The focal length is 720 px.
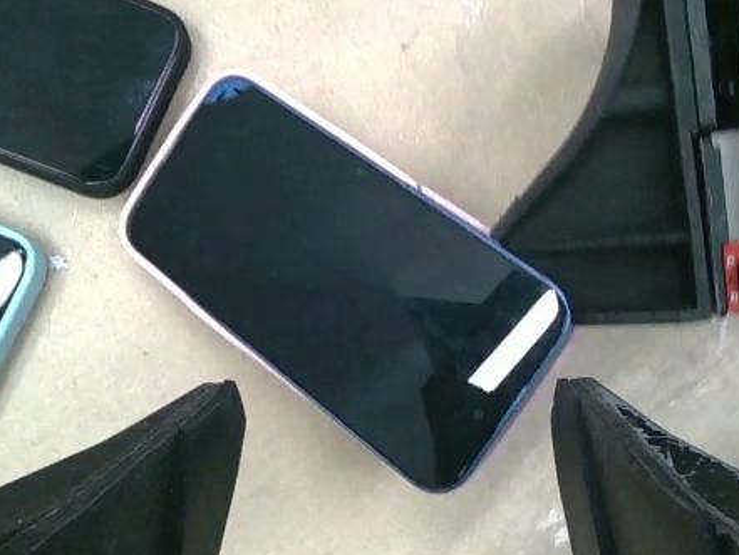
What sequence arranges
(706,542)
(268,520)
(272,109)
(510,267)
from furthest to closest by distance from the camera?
(268,520)
(272,109)
(510,267)
(706,542)

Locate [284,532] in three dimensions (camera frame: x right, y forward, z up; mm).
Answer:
(-30, 258, -90)

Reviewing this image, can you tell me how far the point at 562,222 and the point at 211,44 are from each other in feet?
0.514

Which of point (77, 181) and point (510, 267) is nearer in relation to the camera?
point (510, 267)

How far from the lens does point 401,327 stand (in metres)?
0.212

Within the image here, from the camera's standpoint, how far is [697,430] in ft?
0.874

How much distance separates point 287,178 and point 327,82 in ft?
0.225

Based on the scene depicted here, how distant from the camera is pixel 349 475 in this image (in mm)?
261

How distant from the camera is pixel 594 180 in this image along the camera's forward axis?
20.1cm

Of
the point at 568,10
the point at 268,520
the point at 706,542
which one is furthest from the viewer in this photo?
the point at 568,10

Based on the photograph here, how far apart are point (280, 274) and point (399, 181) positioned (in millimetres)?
47

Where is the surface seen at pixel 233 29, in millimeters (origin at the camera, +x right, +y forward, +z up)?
(-52, 283, 96)

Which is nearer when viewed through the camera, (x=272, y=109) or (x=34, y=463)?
(x=272, y=109)

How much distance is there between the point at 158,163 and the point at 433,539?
16.2cm

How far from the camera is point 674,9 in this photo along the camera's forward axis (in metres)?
0.174

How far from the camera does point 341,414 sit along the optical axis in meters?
0.215

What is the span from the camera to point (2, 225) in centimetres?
26.9

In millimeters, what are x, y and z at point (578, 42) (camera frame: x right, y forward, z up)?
(86, 287, 96)

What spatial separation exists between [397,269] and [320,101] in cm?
9.7

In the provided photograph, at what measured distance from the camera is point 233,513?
25.8 cm

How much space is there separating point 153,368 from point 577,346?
0.512 ft

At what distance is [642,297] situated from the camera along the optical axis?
20.2cm

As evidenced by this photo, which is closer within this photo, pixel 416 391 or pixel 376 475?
pixel 416 391
